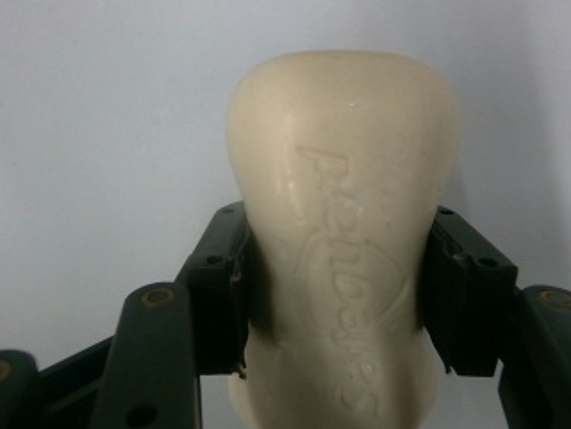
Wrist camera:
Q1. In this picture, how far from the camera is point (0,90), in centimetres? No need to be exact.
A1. roughly 15 centimetres

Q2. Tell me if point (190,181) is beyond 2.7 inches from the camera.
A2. yes

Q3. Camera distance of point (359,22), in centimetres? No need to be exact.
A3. roughly 14 centimetres

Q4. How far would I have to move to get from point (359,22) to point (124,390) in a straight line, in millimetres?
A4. roughly 141 millimetres

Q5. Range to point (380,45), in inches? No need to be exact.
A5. roughly 6 inches

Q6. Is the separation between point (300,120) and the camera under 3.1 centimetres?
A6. no

